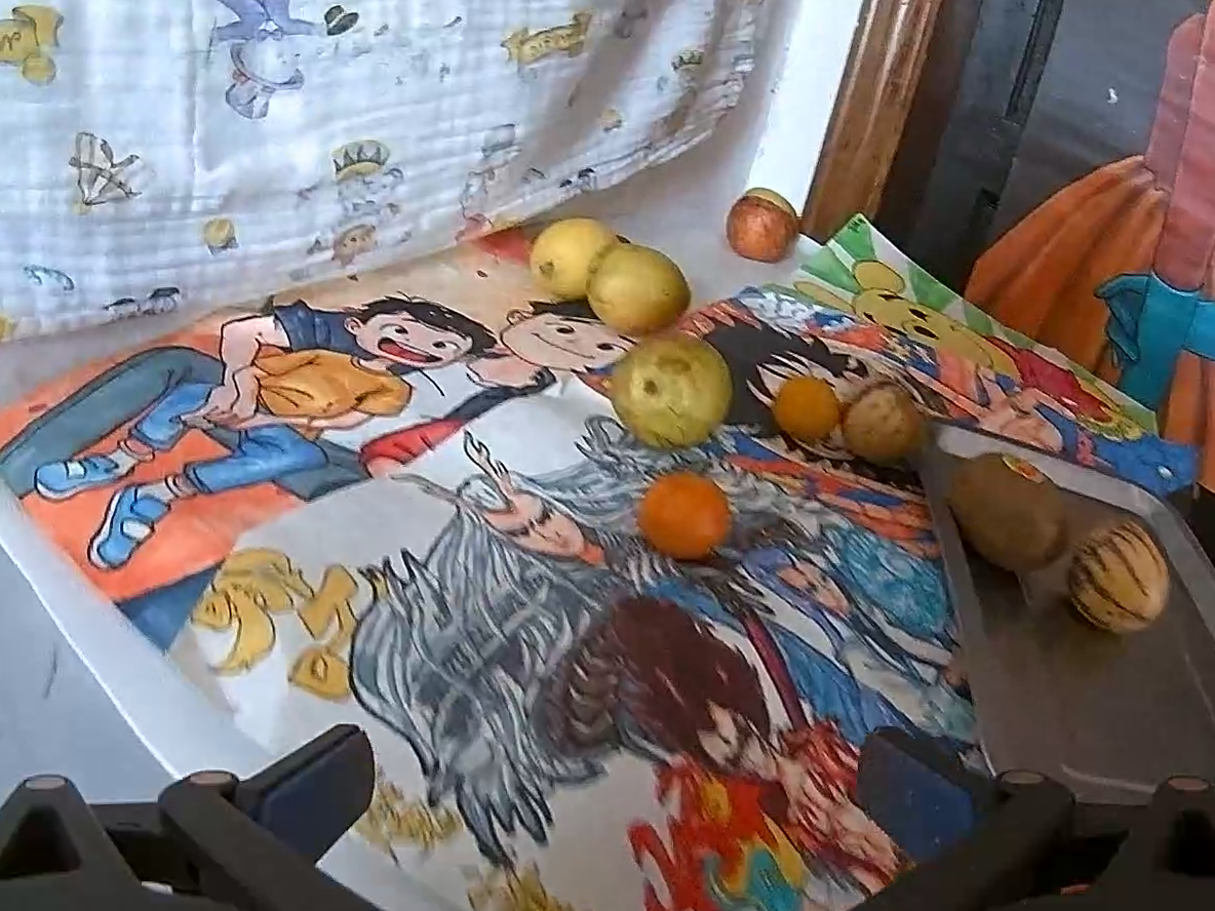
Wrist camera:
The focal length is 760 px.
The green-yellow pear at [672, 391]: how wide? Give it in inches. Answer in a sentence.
The width across the green-yellow pear at [672, 391] works out to 2.0 in.
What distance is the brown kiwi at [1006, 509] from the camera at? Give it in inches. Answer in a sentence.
Relative to the camera, the brown kiwi at [1006, 509] sits at a depth of 12.0 in.
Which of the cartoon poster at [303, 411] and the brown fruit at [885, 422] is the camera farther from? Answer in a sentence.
Ranking the cartoon poster at [303, 411] and the brown fruit at [885, 422] by depth, the farther comes out as the brown fruit.
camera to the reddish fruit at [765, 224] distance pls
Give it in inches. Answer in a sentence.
The reddish fruit at [765, 224] is at a depth of 24.9 in.
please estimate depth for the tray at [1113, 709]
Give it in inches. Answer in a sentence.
Looking through the camera, the tray at [1113, 709] is about 10.3 in away.
